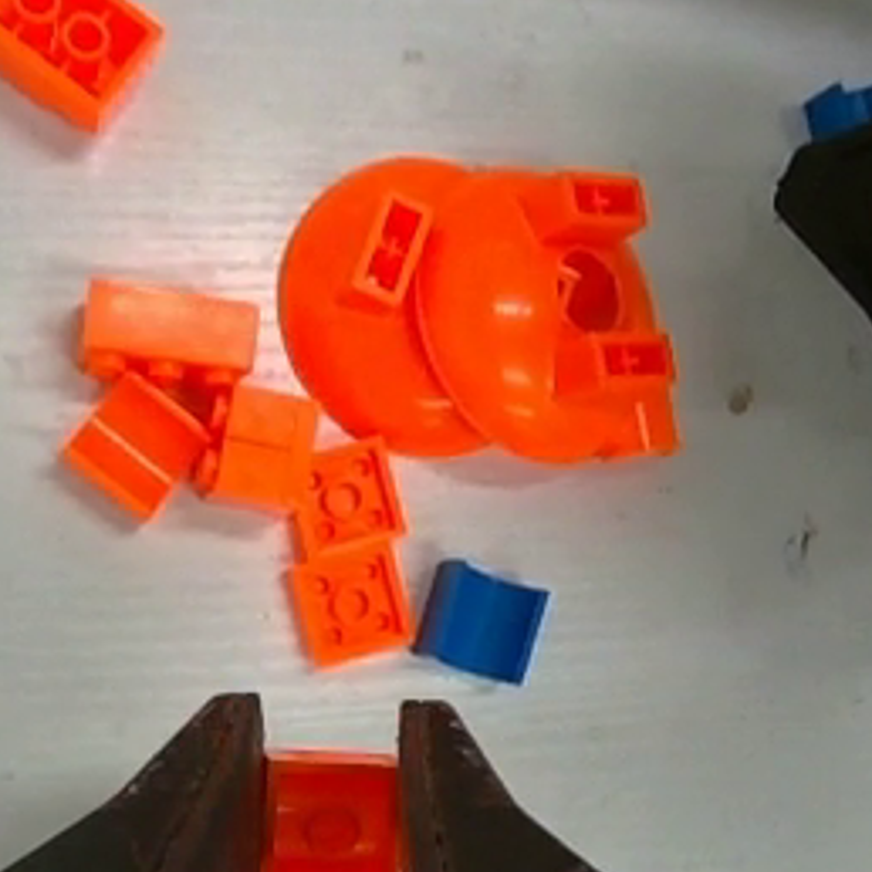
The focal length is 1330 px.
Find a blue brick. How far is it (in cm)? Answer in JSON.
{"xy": [481, 616], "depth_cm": 20.5}
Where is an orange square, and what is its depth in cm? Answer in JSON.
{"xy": [332, 802], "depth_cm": 13.7}
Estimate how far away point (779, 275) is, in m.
0.229
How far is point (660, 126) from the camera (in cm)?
22.3
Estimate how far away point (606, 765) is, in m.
0.217
